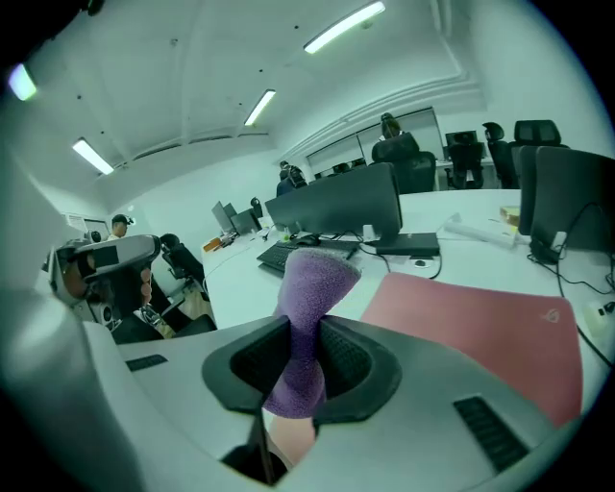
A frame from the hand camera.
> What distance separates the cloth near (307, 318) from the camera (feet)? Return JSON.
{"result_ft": 0.3}
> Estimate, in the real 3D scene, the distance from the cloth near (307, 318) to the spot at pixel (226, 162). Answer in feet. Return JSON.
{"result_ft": 15.4}
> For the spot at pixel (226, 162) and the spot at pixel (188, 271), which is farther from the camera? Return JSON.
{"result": "spot at pixel (226, 162)"}
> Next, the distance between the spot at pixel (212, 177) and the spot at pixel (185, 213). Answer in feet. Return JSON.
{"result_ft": 3.9}
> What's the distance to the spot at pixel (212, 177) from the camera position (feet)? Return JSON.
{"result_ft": 10.8}
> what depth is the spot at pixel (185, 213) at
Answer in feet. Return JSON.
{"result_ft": 9.6}
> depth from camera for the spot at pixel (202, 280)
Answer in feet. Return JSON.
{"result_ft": 3.9}
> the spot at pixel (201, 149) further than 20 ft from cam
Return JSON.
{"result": false}
